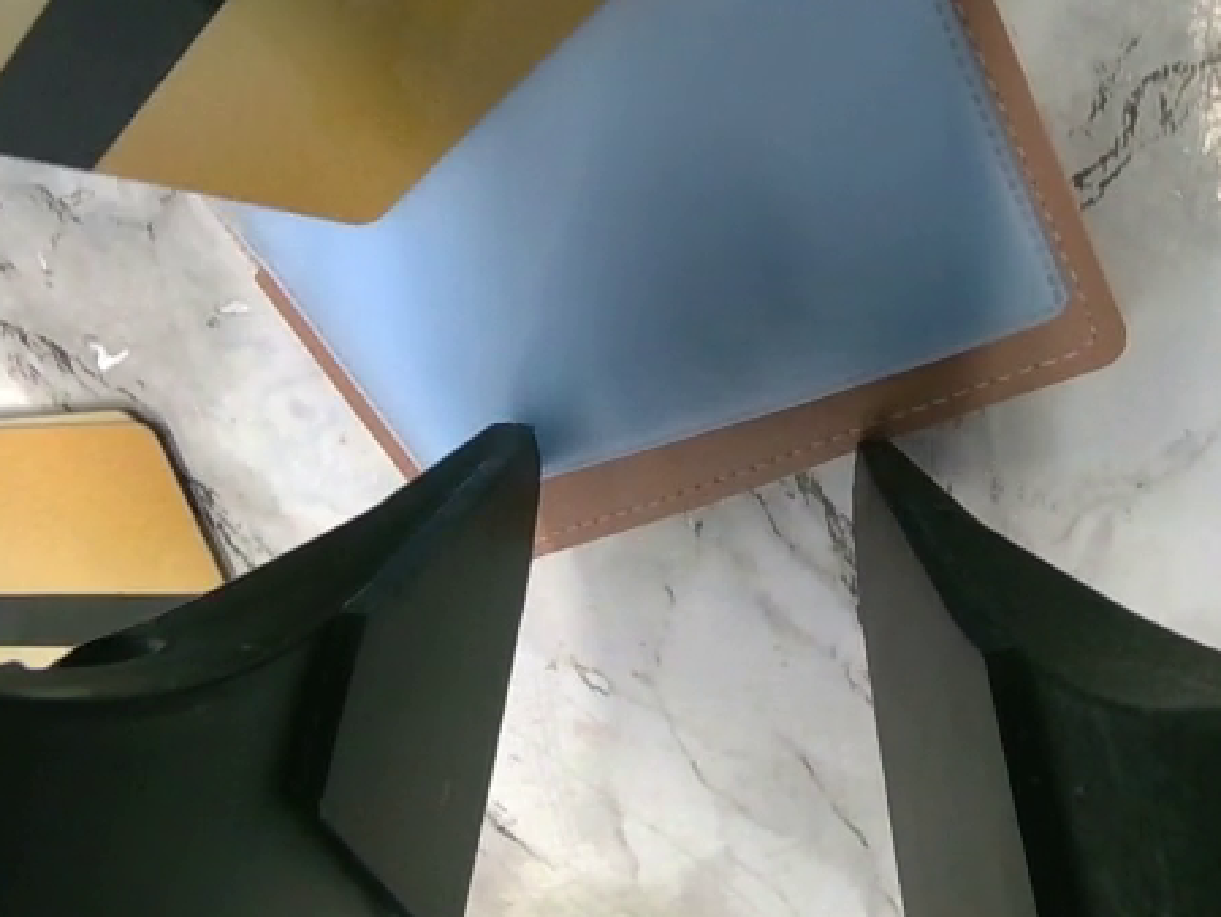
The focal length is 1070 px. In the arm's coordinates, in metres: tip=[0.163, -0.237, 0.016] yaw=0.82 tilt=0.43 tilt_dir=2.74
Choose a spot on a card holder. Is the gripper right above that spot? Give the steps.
Card holder: at (763, 226)
Where the gripper would land: (689, 457)
Gap right in the picture ≈ 0.011 m
Gap up in the picture ≈ 0.038 m
Picture right, in the arm's axes = (cos(yaw), sin(yaw)) = (cos(0.82), sin(0.82)) = (0.682, 0.731)
Picture up, in the arm's axes = (-sin(yaw), cos(yaw)) = (-0.731, 0.682)
Move = gap right × picture right + gap up × picture up = 0.011 × (0.682, 0.731) + 0.038 × (-0.731, 0.682) = (-0.020, 0.034) m
New position = tip + move = (0.163, -0.237) + (-0.020, 0.034) = (0.143, -0.203) m
Length of the move = √((-0.020)² + 0.034²) = 0.039 m
Lined up (within 0.02 m)? 0.039 ≥ 0.02, so no
